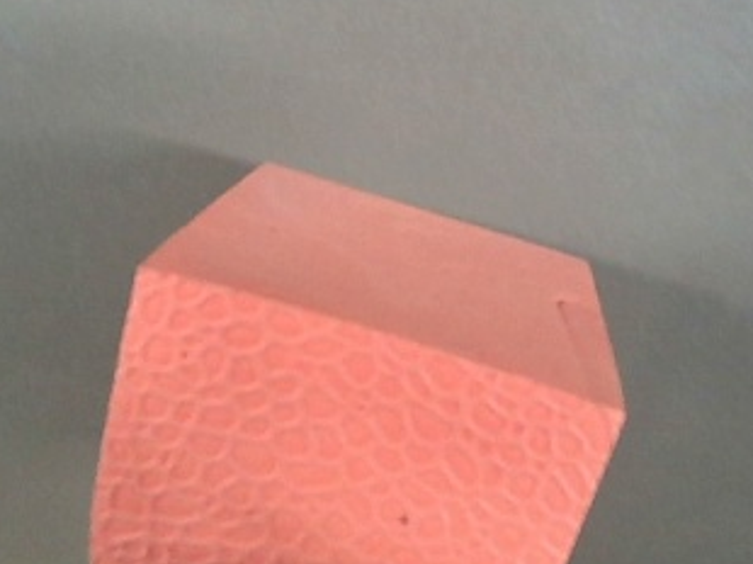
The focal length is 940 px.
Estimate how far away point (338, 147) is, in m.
0.221
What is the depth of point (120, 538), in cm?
11.2
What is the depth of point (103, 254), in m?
0.228
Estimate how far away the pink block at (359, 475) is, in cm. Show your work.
Real size: about 5.4 cm
Endpoints: (113, 396), (571, 544)
Apparent size = sqrt((571 - 113)^2 + (544 - 396)^2) = 481 px
Depth = focal length * real size / apparent size = 940 * 5.4 / 481 = 10.6 cm
